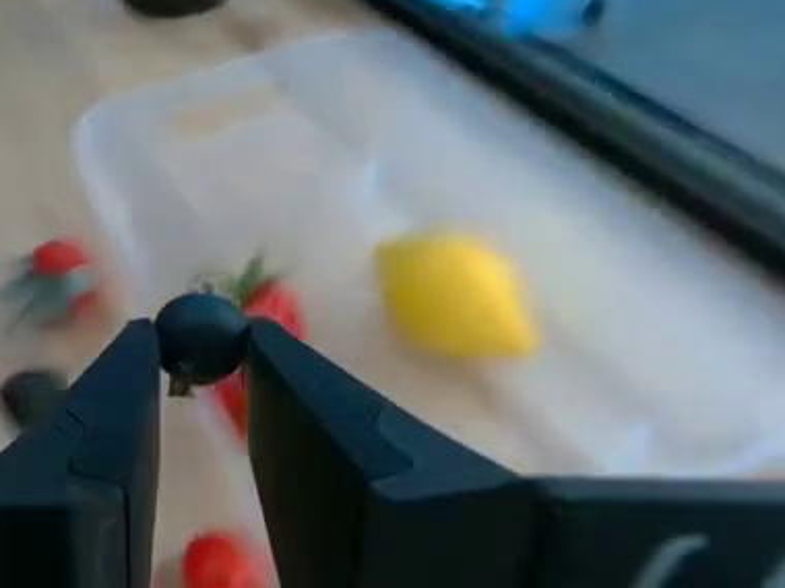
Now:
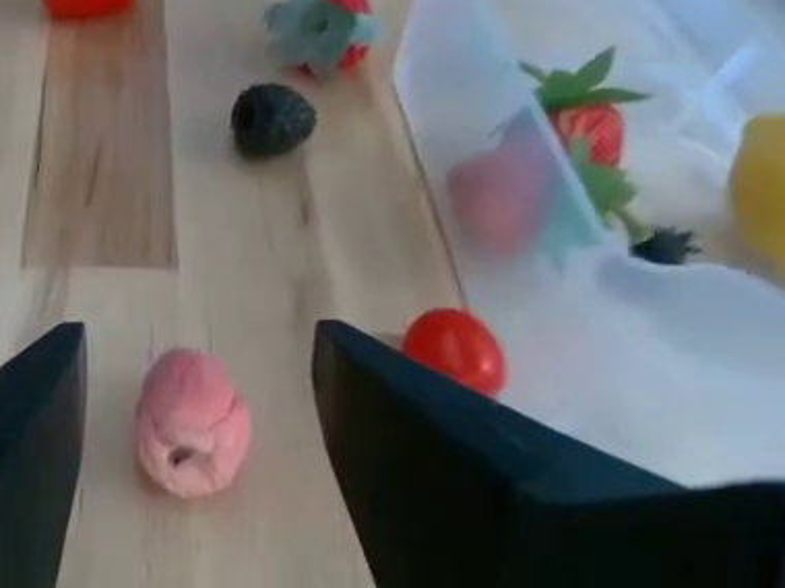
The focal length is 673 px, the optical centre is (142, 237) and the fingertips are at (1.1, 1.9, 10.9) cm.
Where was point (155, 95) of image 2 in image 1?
out of view
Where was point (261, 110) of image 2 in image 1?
[22, 394]
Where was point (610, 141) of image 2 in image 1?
[285, 315]
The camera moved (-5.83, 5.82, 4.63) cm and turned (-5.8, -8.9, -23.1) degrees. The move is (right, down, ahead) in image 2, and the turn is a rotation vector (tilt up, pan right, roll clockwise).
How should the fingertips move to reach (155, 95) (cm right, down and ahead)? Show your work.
In image 1: out of view, so can't triangulate
Estimated depth ≈ 23.5 cm
Right of the camera = (x - centre x) × depth / focal length = (155 - 142) × 23.5 / 673 = 0.5 cm
Down from the camera = (y - centre y) × depth / focal length = (95 - 237) × 23.5 / 673 = -5.0 cm
From the fingertips = (right, down, depth) - fingertips = (0.5, -5.0, 23.5) - (1.1, 1.9, 10.9) = (-0.6, -6.9, 12.6) cm
Between the fingers? no
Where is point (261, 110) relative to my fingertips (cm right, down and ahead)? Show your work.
In image 1: (22, 394)
Lens distortion: small
With the camera's turn undone = (22, 394) rotated by (5.8, 8.9, 23.1) degrees = (90, 286)
Disparity in y = 286 - 110 = 176 px
Pixels from centre = 286 - 237 = 49 px
Depth = (focal length × move down - pixels from centre × move ahead) / disparity = (673 × 5.82 - 49 × 4.63) / 176 = (3916.86 - 226.87) / 176 = 3689.99 / 176 = 21.0 cm
Right of the camera = (x - centre x) × depth / focal length = (261 - 142) × 21.0 / 673 = 3.7 cm
Down from the camera = (y - centre y) × depth / focal length = (110 - 237) × 21.0 / 673 = -4.0 cm
From the fingertips = (right, down, depth) - fingertips = (3.7, -4.0, 21.0) - (1.1, 1.9, 10.9) = (2.6, -5.9, 10.1) cm
Between the fingers? no
